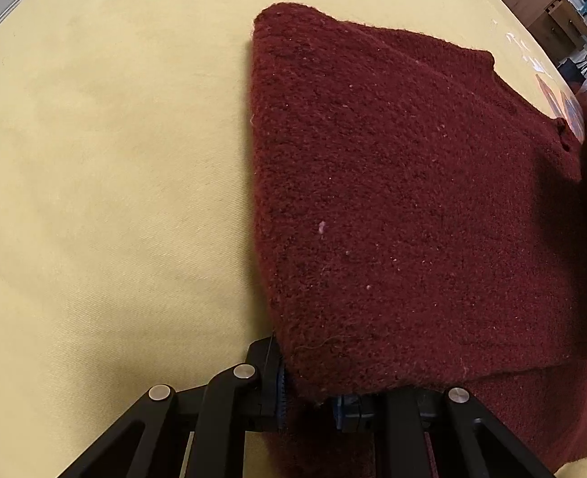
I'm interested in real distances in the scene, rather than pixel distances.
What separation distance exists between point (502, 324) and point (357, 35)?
0.164 metres

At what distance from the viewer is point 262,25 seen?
0.353 ft

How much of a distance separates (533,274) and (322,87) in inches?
6.04

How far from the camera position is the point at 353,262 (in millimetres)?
91

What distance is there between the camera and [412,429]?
0.161 ft

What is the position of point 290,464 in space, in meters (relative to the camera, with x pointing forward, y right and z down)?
(0.076, -0.002, 0.080)

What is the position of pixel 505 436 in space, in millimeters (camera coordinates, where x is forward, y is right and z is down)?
(41, 52, 49)

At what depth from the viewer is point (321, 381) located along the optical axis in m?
0.072

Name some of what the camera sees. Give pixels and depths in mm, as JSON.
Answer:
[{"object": "dark red knitted sweater", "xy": [395, 212], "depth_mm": 101}, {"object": "yellow cloth", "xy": [102, 190], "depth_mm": 99}]

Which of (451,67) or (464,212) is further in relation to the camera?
(451,67)

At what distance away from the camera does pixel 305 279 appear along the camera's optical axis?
0.085m

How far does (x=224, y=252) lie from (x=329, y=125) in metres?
0.064

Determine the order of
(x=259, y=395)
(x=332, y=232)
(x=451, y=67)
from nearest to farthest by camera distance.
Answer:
(x=259, y=395)
(x=332, y=232)
(x=451, y=67)

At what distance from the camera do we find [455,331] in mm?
95

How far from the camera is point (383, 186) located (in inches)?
4.03

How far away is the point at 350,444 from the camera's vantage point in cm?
7.8

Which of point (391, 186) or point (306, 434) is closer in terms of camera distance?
point (306, 434)

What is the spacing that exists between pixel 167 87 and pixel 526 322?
0.226m
